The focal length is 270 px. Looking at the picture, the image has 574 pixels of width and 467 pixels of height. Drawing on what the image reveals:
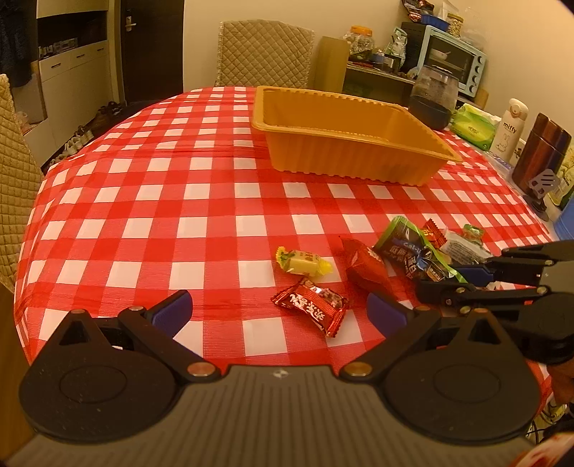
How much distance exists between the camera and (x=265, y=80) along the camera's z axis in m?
1.111

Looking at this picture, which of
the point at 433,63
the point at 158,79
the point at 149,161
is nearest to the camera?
the point at 149,161

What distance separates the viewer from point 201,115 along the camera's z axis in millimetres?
450

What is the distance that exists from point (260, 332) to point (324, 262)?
79 mm

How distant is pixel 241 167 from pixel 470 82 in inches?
59.88

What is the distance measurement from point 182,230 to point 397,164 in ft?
0.857

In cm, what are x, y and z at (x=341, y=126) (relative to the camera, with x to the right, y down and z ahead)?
(11.0, -17.9, 44.5)

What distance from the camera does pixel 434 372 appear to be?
5.2 cm

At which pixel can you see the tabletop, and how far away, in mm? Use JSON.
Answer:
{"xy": [150, 200], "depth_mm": 262}

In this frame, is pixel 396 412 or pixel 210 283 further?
pixel 210 283

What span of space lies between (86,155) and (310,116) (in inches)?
14.59

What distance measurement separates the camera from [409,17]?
38.57 inches

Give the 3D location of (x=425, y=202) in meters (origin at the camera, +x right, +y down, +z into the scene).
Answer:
(0.195, -0.033, 0.320)

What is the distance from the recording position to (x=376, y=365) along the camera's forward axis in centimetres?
6.0

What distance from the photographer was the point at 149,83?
2.523 metres

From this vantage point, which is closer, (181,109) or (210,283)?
(210,283)

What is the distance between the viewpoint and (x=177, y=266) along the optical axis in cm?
20.7

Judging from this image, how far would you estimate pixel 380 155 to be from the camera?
295mm
